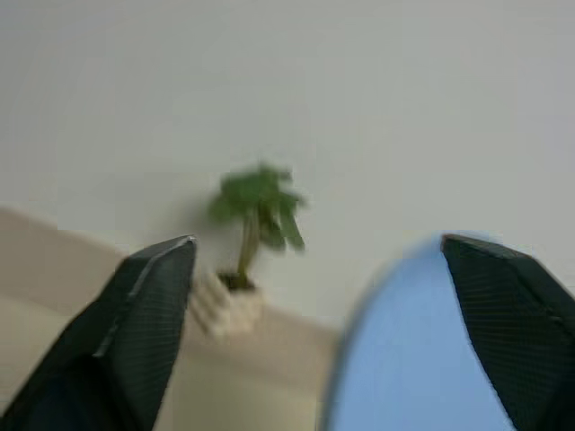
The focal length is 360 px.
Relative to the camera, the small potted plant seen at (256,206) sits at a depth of 22.0 in.
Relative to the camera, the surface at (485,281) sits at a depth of 3.2 in.
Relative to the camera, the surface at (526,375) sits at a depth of 2.7 in.
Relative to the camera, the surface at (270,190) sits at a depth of 21.5 in.
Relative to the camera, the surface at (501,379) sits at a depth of 3.0 in.
